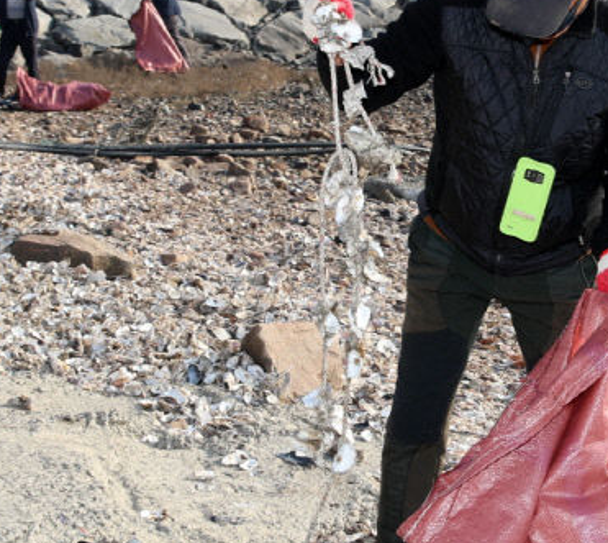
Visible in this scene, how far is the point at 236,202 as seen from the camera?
8.17 meters

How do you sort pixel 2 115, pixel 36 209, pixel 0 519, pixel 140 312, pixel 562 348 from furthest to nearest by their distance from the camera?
pixel 2 115, pixel 36 209, pixel 140 312, pixel 0 519, pixel 562 348

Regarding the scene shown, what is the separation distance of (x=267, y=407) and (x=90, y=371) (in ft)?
2.62

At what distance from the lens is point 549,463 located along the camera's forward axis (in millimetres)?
2688

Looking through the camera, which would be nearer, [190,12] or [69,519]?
[69,519]

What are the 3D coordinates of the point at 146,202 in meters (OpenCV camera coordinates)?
(-1.04, -0.45, 7.94)

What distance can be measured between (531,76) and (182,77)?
10.5 m

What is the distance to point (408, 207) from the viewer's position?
824 centimetres

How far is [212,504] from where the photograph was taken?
3.85 metres

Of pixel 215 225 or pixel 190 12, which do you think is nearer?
pixel 215 225

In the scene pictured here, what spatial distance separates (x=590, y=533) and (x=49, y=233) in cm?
444

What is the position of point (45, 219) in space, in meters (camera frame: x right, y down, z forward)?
(-1.53, -0.31, 7.11)

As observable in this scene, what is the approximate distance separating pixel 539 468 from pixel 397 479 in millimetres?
476

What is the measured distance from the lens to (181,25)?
46.2 ft

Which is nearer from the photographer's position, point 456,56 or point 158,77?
point 456,56

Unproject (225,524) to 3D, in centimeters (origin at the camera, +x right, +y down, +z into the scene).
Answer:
(-24, 78, 369)

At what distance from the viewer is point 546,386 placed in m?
2.73

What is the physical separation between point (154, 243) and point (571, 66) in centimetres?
445

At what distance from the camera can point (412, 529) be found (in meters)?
2.78

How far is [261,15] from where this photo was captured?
1502 cm

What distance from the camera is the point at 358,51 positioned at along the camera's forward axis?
283 centimetres

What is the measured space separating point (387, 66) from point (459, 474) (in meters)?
0.98

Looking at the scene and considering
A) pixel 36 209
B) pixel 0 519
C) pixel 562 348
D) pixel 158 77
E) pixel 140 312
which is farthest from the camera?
pixel 158 77
